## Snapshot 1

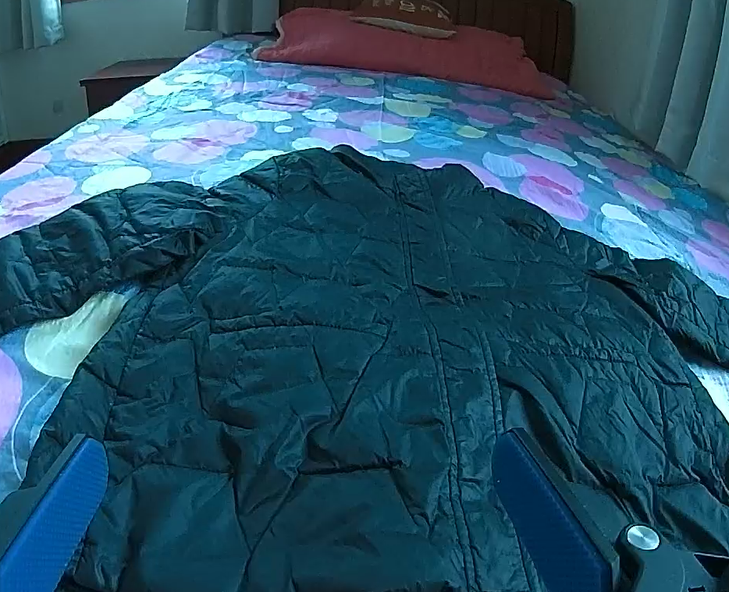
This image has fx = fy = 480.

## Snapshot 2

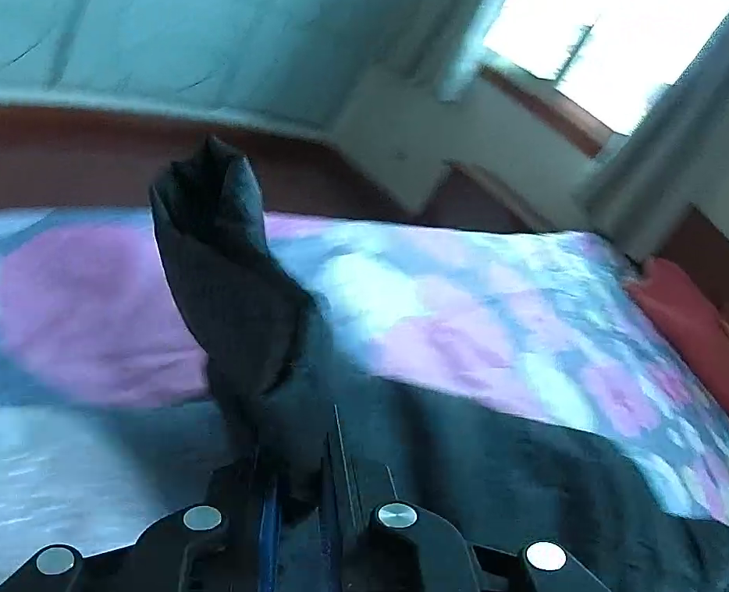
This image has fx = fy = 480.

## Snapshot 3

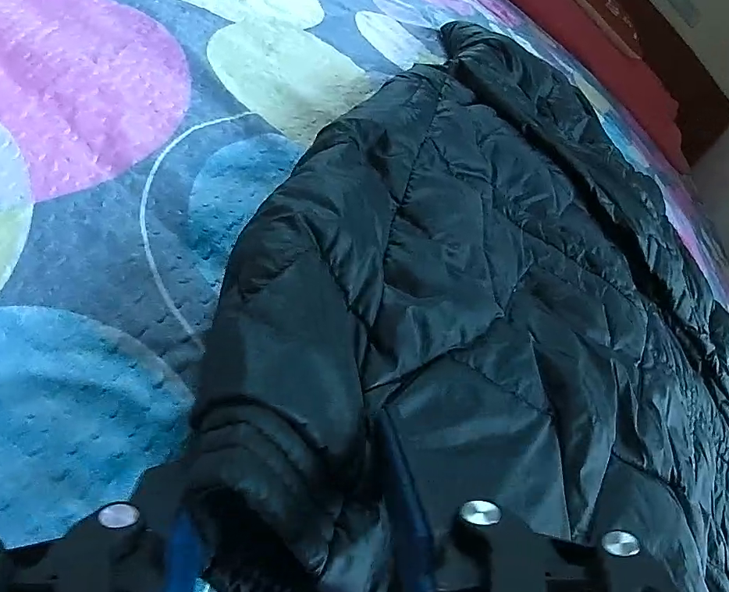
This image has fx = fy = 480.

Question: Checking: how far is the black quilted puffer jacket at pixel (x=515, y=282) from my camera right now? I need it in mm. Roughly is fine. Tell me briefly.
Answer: Depth: 211 millimetres.

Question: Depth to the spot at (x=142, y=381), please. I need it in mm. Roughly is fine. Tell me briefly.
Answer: 111 millimetres from the camera.

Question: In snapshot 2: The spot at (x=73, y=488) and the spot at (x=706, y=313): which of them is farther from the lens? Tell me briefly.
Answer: It would be the spot at (x=706, y=313).

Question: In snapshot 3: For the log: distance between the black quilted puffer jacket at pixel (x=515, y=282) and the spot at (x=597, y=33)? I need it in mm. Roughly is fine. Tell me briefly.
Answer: Roughly 1455 millimetres in a straight line.

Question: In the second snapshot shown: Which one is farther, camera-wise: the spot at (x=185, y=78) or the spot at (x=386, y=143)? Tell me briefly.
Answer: The more distant is the spot at (x=386, y=143).

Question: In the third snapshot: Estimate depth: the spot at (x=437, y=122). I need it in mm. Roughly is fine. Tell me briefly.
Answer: Approximately 235 millimetres.

